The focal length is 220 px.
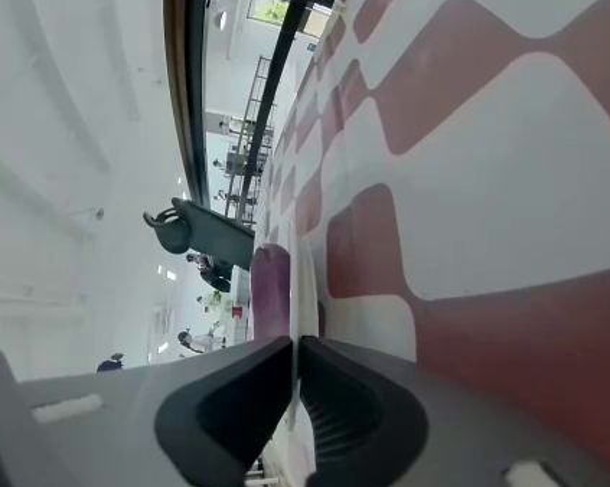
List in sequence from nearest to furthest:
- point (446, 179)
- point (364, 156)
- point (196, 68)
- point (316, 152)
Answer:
1. point (446, 179)
2. point (364, 156)
3. point (316, 152)
4. point (196, 68)

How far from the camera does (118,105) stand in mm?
2784

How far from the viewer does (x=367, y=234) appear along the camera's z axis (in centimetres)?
13.6

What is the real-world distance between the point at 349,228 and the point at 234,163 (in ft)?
18.490

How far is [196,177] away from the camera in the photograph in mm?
793

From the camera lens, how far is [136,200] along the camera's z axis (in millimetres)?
3721

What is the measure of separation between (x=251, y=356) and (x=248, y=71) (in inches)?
262.43

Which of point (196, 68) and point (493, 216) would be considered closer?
point (493, 216)

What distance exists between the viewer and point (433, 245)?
0.284ft

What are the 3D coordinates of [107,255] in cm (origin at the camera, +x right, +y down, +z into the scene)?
(-375.5, 26.7, 329.3)

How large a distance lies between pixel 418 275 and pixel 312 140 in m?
0.232

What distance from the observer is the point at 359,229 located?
14.4 centimetres

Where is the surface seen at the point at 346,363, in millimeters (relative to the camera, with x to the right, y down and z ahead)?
(16, 47, 79)

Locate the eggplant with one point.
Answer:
(270,293)

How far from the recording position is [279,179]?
45.2 centimetres

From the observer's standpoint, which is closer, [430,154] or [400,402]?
[400,402]

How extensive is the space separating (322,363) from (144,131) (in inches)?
206.88

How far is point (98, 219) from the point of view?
299.4 centimetres
